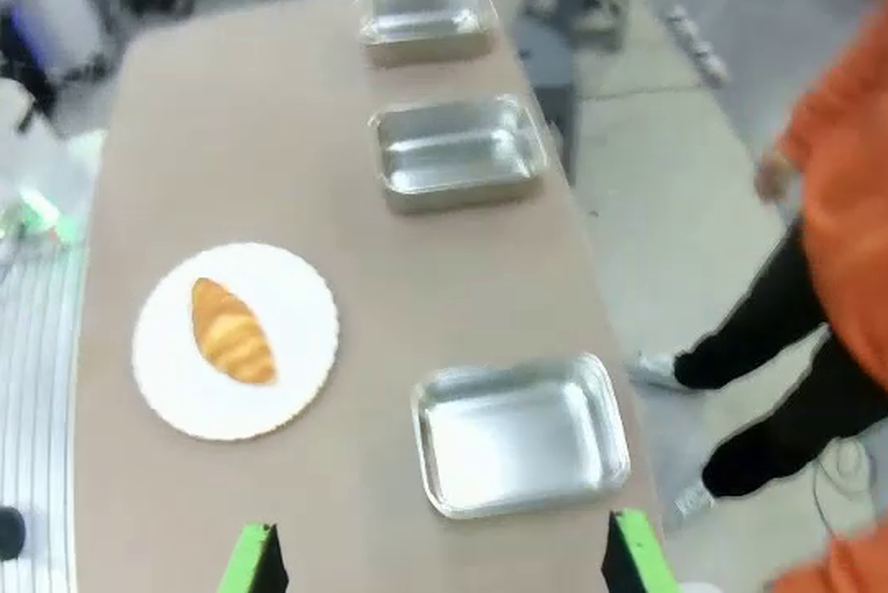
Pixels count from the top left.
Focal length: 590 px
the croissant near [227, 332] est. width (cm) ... 7
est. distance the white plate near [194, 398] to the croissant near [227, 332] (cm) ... 8
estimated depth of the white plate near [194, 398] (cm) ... 58
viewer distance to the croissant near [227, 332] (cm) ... 57
